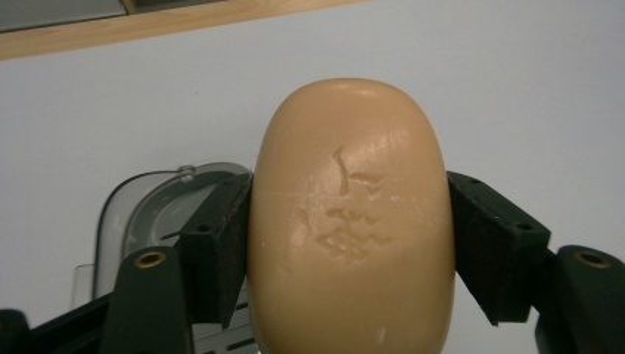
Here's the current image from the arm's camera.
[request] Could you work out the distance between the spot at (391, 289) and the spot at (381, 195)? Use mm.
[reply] 21 millimeters
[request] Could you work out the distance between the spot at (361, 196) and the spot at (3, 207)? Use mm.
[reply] 258 millimeters
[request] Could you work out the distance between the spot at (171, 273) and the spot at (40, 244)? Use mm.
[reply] 204 millimeters
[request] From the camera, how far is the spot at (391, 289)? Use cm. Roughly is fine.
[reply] 7 centimeters
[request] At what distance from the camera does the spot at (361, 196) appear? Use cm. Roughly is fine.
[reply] 8 centimeters
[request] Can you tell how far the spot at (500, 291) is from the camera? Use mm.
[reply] 70 millimeters
